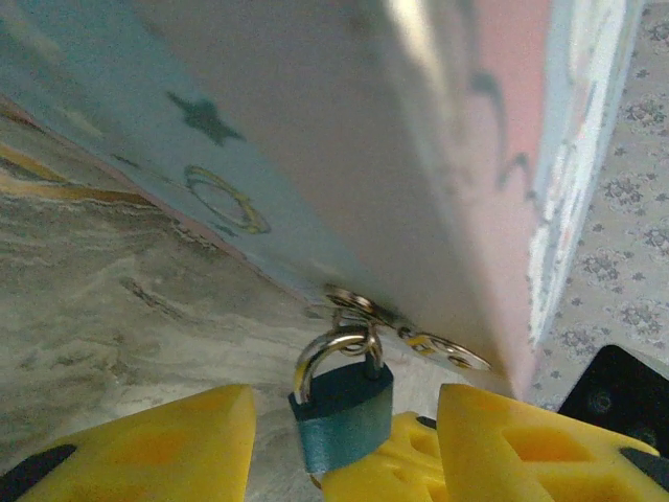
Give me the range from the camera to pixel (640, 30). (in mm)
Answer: ~601 mm
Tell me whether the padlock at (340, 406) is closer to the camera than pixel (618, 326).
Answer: yes
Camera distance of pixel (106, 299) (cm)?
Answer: ~8.5 cm
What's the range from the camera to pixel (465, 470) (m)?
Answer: ~0.074 m
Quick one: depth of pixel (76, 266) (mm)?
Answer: ~79 mm
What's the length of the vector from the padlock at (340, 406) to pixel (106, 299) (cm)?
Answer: ~5.7 cm
